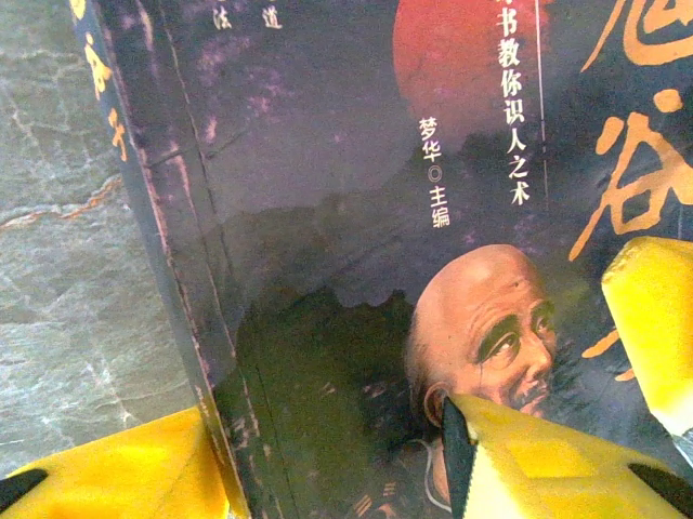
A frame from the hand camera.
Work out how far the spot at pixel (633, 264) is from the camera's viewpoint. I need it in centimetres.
About 9.4 cm from the camera.
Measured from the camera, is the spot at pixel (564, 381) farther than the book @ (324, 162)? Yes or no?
Yes
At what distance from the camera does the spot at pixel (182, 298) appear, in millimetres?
The camera is 68 mm from the spot at pixel (182, 298).
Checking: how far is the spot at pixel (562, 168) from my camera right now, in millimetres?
Its depth is about 96 mm.
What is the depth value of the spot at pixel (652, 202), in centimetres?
It's about 10.9 cm away.
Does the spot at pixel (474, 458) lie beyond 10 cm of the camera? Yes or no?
No
